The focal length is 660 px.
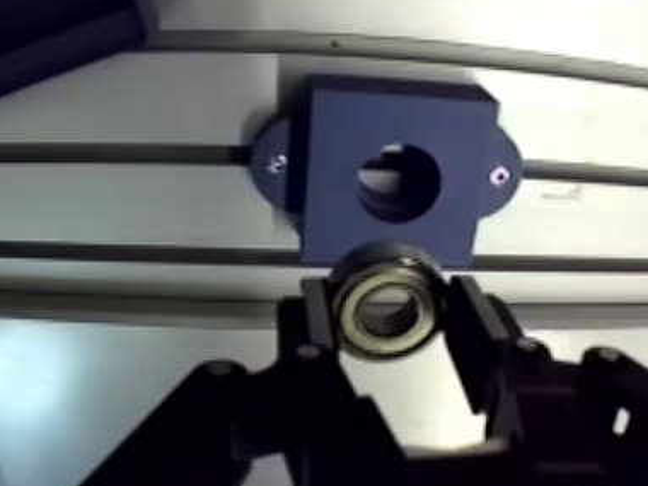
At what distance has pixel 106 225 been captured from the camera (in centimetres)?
28.8

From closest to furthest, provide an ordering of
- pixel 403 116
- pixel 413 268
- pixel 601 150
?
pixel 413 268 → pixel 403 116 → pixel 601 150

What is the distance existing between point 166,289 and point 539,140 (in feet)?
0.617

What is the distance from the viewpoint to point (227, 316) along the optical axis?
1.014 ft

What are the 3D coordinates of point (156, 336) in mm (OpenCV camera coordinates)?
(-80, 45, 304)

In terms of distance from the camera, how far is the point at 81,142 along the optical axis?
0.272 meters

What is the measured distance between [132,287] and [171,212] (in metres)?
0.046

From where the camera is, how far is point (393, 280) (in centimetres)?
17.4

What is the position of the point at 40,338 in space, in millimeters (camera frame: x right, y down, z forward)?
(-140, 48, 300)

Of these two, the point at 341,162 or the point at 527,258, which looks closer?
the point at 341,162

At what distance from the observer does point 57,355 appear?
306 millimetres

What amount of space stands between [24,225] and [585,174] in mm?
268

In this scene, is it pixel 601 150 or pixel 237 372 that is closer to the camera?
pixel 237 372

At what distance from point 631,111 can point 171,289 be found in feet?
0.773

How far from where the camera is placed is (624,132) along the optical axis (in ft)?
0.934

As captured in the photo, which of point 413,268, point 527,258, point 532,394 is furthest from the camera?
point 527,258

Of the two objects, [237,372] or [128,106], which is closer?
[237,372]

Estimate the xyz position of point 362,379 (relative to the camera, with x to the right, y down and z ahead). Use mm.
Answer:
(20, 70, 332)

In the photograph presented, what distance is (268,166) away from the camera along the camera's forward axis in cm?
26.9

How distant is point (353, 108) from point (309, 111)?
0.017 metres

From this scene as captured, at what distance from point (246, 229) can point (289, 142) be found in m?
0.050

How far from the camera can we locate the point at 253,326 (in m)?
0.308

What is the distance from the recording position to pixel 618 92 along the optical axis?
0.275 m
